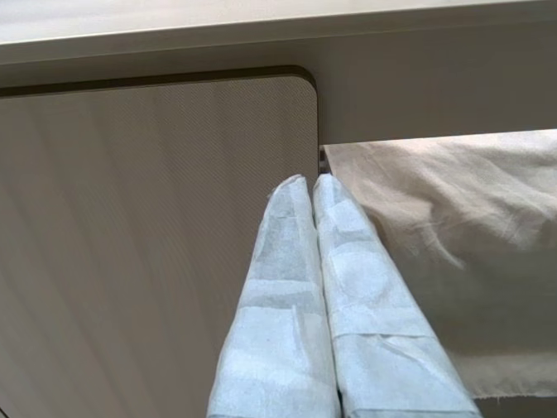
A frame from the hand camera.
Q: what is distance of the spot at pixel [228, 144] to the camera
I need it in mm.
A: 401 millimeters
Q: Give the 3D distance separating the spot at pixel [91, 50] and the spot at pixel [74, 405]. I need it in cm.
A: 47.9 centimeters
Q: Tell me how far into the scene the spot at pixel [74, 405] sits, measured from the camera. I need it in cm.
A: 65.6 centimeters
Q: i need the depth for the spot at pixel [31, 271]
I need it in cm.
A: 48.6 centimeters
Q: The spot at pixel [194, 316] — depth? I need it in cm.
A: 54.1 centimeters
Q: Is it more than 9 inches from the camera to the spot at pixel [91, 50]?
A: yes
